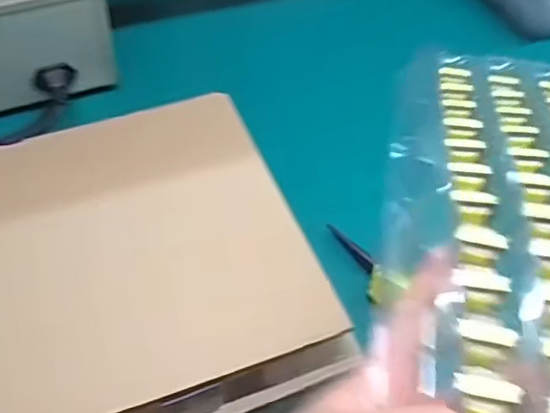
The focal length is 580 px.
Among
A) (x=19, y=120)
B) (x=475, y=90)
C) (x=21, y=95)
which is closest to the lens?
(x=475, y=90)

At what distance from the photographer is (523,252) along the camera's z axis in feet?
0.825

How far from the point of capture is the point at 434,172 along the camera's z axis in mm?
277

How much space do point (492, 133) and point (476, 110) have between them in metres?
0.028

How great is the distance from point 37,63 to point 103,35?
0.072m

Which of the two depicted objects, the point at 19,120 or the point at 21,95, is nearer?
the point at 21,95

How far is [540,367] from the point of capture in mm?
223

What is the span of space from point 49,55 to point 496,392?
516 millimetres

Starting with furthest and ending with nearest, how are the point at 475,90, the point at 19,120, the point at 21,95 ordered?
the point at 19,120 → the point at 21,95 → the point at 475,90

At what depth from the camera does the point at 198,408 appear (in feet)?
1.120

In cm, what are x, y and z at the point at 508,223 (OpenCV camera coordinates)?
(10.2, 0.7, 26.4)

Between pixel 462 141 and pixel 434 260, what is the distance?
8.6 cm

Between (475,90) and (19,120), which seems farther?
(19,120)

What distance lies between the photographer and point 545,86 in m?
0.368

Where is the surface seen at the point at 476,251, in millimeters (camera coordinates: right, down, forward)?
(86, 19, 257)

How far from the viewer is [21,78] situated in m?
0.571

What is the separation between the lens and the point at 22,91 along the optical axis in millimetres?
581

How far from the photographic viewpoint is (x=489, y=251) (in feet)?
0.843

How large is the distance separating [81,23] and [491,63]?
388 mm

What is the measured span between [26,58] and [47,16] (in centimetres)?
5.0

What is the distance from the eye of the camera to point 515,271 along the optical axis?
0.246 m

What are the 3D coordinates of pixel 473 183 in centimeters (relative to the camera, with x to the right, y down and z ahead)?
(9.6, -1.2, 28.8)
